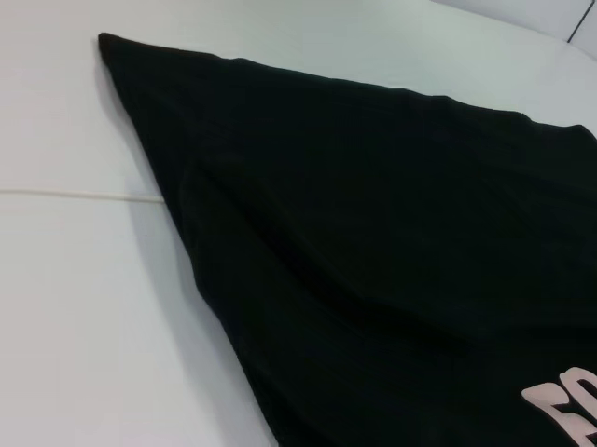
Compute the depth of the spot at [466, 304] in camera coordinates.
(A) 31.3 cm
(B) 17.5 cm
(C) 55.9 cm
(A)

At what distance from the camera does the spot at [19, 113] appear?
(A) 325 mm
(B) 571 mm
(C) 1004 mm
(A)

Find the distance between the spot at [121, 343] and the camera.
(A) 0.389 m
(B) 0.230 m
(B)

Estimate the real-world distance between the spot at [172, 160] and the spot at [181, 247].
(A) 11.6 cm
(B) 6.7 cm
(B)

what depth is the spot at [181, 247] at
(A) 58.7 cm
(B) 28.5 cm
(B)

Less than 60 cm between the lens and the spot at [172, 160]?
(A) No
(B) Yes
(B)

